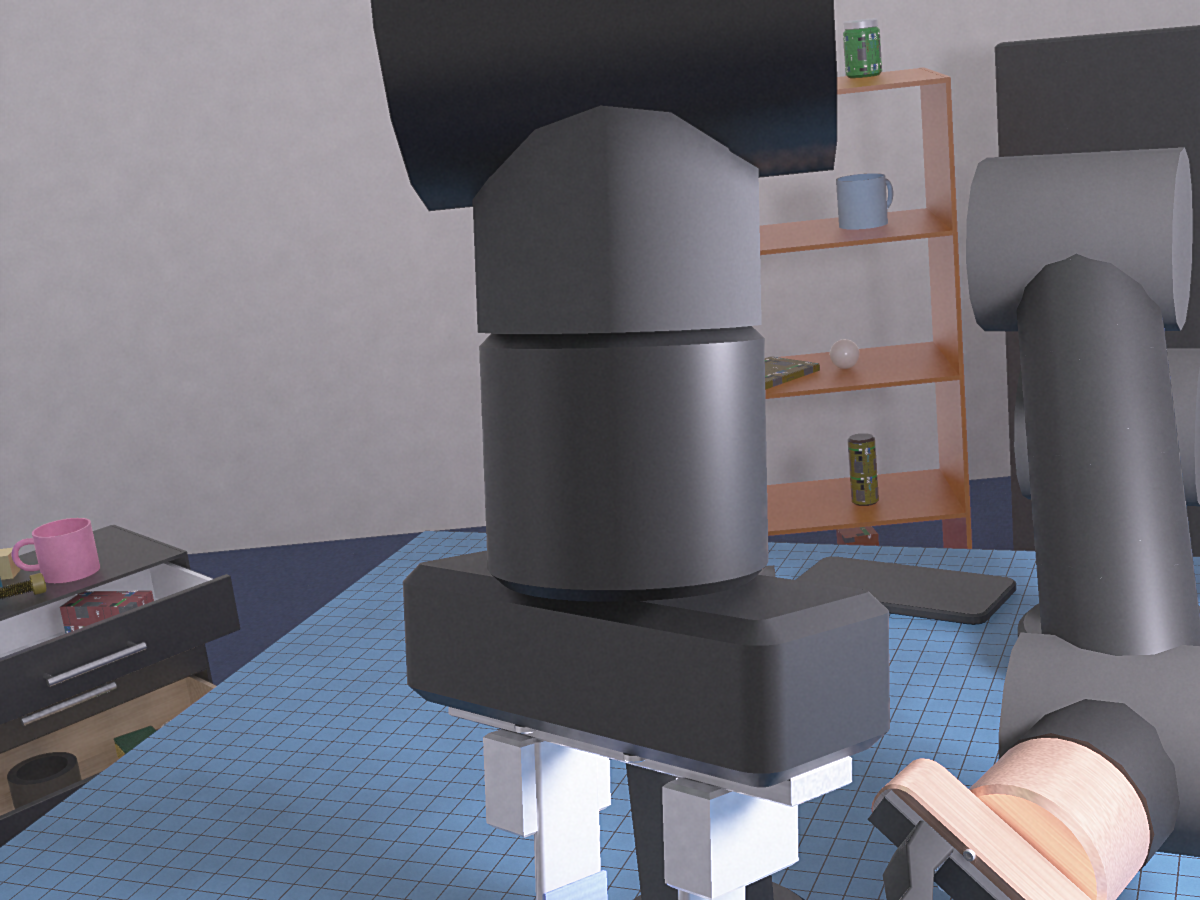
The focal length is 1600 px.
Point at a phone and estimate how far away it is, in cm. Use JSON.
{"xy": [918, 588], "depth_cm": 119.0}
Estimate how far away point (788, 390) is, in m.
2.950
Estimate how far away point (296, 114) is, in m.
3.799
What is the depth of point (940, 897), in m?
0.819
